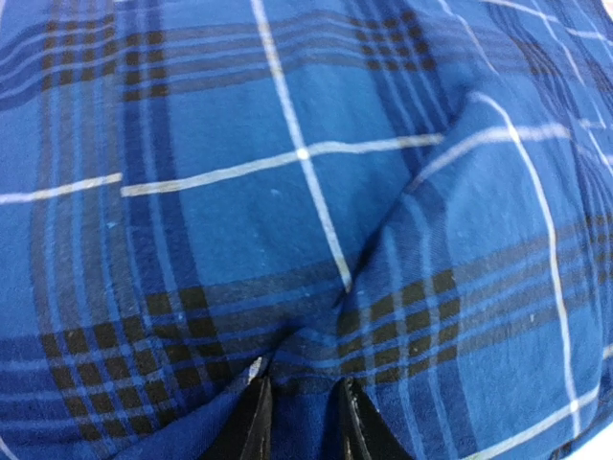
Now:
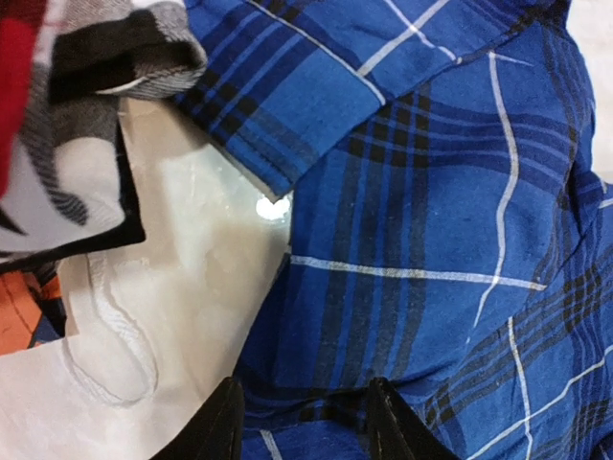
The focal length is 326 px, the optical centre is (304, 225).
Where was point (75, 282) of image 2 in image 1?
out of view
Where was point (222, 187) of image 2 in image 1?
out of view
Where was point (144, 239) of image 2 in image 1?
out of view
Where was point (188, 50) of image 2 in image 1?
out of view
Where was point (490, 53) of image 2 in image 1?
out of view
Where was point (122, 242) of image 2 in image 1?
out of view
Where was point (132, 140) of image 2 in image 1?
out of view
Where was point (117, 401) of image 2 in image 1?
out of view
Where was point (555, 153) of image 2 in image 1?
out of view
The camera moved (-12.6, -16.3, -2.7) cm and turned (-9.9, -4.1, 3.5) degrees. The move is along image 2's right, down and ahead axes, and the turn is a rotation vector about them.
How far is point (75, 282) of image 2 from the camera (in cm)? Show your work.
In image 1: out of view, so can't triangulate
Depth by eye ≈ 11.0 cm
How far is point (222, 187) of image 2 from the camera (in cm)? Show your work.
In image 1: out of view, so can't triangulate
Depth by eye ≈ 12.1 cm
